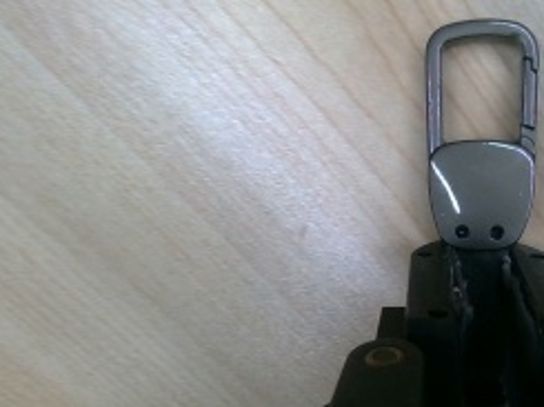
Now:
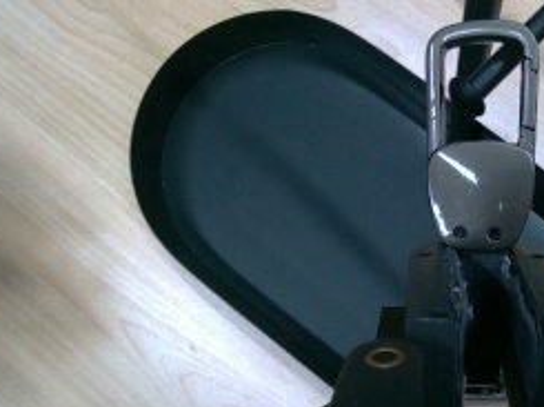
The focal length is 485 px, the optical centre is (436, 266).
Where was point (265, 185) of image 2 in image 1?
out of view
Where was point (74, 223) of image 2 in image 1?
out of view
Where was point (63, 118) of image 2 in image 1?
out of view
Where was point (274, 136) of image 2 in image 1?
out of view
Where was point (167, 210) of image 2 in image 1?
out of view
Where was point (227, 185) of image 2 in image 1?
out of view
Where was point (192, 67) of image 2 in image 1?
out of view
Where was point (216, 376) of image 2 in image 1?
out of view
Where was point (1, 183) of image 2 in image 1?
out of view
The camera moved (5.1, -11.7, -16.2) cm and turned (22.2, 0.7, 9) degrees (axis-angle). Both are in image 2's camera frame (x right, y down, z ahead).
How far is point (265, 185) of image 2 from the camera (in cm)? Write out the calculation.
Same point in image 1: out of view, so can't triangulate
Depth by eye ≈ 27.9 cm
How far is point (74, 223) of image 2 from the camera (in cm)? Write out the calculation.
Same point in image 1: out of view, so can't triangulate
Depth by eye ≈ 27.6 cm
